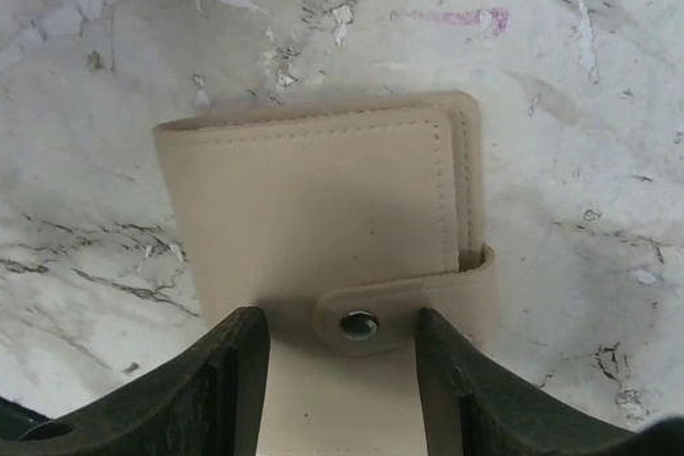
The axial distance from the jaws to the card holder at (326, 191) is 0.019 m.
For the fingers to line up with the card holder, the hand should shift 0.003 m to the left.
